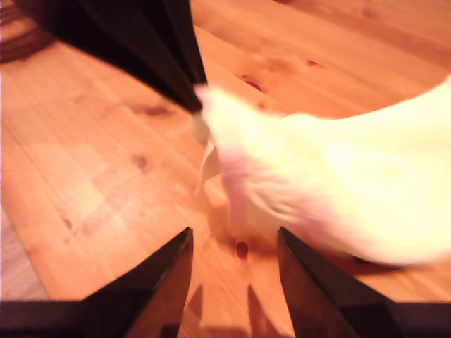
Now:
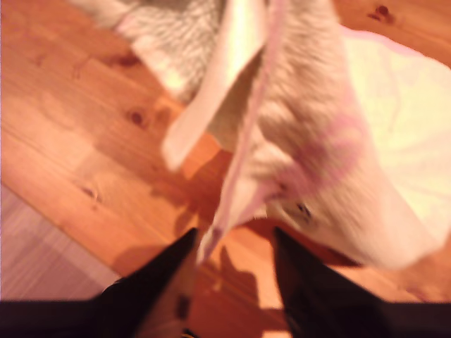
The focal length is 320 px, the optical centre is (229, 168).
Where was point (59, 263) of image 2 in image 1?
[10, 290]
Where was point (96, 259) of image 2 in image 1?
[46, 296]
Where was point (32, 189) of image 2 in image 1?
[20, 209]
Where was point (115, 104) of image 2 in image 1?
[127, 146]
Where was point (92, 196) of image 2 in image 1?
[70, 229]
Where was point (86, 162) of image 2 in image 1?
[79, 194]
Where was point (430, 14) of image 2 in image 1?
out of view
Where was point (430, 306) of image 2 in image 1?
on the gripper
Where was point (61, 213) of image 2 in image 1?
[35, 239]
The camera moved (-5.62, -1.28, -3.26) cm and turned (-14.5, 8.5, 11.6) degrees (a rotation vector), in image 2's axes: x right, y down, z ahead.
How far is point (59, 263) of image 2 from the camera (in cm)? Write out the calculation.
In image 1: (10, 290)
Lens distortion: small
Corrected for the turn = (10, 290) rotated by (14.5, -8.5, -11.6) degrees = (-22, 259)
Shift in x = -22 − 59 = -81 px
Pixels from centre = -22 − 229 = -251 px
Depth = (focal length × move right − pixels from centre × move ahead) ÷ shift = (320 × (-5.62) − (-251) × (-3.26)) ÷ (-81) = (-1798.4 − 818.26) ÷ (-81) = -2616.66 ÷ (-81) = 32.3 cm
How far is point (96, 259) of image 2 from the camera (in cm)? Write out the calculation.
In image 1: (46, 296)
Lens distortion: small
Corrected for the turn = (46, 296) rotated by (14.5, -8.5, -11.6) degrees = (19, 255)
Shift in x = 19 − 96 = -77 px
Pixels from centre = 19 − 229 = -210 px
Depth = (focal length × move right − pixels from centre × move ahead) ÷ shift = (320 × (-5.62) − (-210) × (-3.26)) ÷ (-77) = (-1798.4 − 684.6) ÷ (-77) = -2483 ÷ (-77) = 32.2 cm
